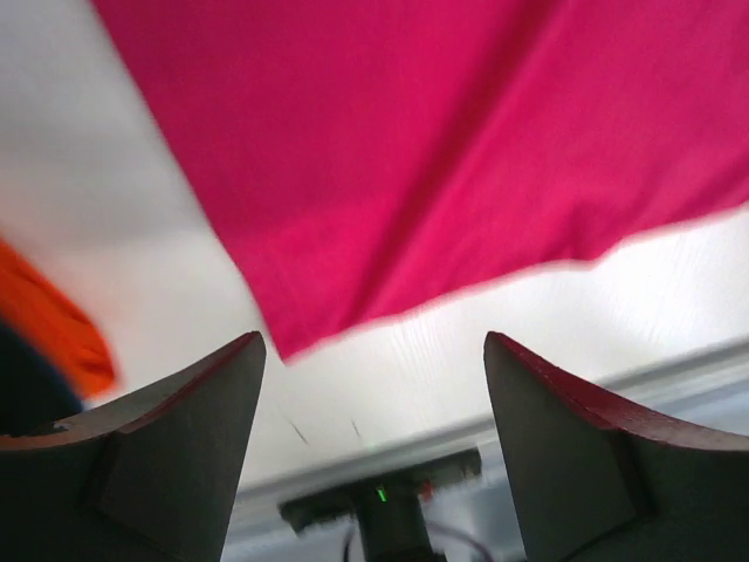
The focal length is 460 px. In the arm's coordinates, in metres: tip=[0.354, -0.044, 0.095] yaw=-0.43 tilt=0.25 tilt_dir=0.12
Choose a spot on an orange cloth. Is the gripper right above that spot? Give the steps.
Orange cloth: at (35, 309)
Spot straight below the gripper: (335, 204)
Offset right in the picture ≈ -0.128 m
Offset up in the picture ≈ -0.018 m
Picture right, in the arm's axes = (cos(yaw), sin(yaw)) = (cos(-0.43), sin(-0.43)) = (0.909, -0.417)
Picture up, in the arm's axes = (-sin(yaw), cos(yaw)) = (0.417, 0.909)
Move = offset right * picture right + offset up * picture up = -0.128 * (0.909, -0.417) + (-0.018) * (0.417, 0.909) = (-0.124, 0.037) m
Goal = tip + move = (0.354, -0.044) + (-0.124, 0.037) = (0.230, -0.007) m
Length of the move = sqrt((-0.124)^2 + 0.037^2) = 0.129 m
Lined up (within 0.02 m)? 0.129 >= 0.02, so no
